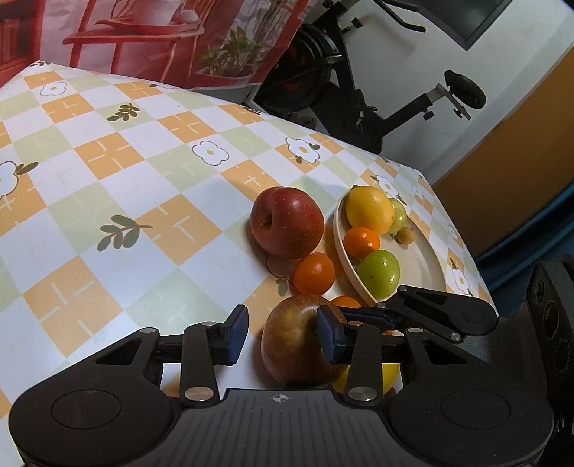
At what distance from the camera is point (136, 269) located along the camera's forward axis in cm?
18.1

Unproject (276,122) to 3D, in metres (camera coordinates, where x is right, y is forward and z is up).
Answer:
(-0.015, 0.421, 0.177)

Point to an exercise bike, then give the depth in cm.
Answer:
(361, 99), 102.4 cm

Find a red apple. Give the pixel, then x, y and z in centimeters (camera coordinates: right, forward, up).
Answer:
(287, 221), at (0.0, 21.5, 0.9)

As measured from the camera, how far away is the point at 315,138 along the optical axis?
1.483 ft

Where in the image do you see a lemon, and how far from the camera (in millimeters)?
(368, 210), 300 millimeters

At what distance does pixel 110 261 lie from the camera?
0.568 feet

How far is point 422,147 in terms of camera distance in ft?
4.384

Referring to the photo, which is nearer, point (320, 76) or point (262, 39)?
point (262, 39)

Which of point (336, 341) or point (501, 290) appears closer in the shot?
point (336, 341)

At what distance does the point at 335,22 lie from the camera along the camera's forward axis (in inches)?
39.06

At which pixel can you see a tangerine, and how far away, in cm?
(314, 274), 23.0 cm

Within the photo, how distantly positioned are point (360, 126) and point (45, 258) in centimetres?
127.4

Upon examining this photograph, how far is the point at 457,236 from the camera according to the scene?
21.56 inches

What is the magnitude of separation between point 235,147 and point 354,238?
17.8 cm

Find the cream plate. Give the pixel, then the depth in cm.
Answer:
[428, 262], 37.0 cm

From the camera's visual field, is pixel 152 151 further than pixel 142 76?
No

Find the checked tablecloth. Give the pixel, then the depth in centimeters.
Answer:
(101, 181), 20.4 centimeters

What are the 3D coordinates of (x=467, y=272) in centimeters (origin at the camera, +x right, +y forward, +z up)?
(36.9, 47.5, -7.4)

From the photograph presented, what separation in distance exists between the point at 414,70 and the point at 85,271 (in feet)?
5.078

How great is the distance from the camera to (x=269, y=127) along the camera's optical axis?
1.305 ft

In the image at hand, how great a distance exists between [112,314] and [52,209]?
0.341ft

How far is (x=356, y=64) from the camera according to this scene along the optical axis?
1.290m
